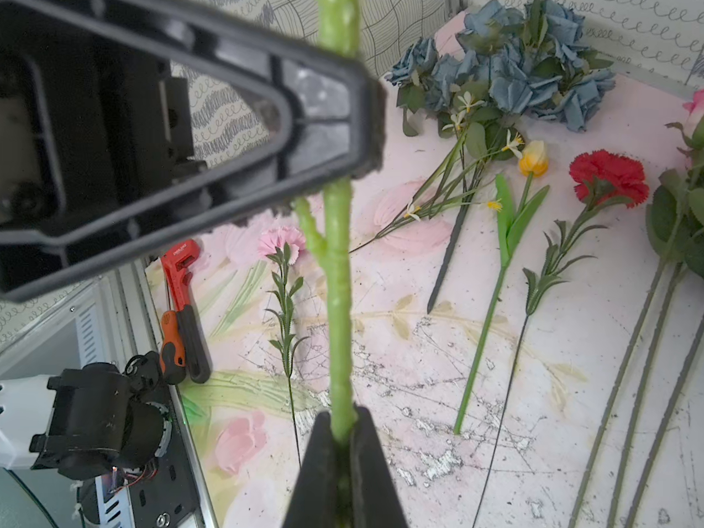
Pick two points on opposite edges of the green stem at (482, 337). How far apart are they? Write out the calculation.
Real span ≈ 17.2 cm
Endpoints: (455, 433), (504, 264)
Apparent span = sqrt((504 - 455)^2 + (433 - 264)^2) = 176 px
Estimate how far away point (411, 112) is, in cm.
54.3
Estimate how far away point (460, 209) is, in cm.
46.2
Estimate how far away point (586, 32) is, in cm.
54.7
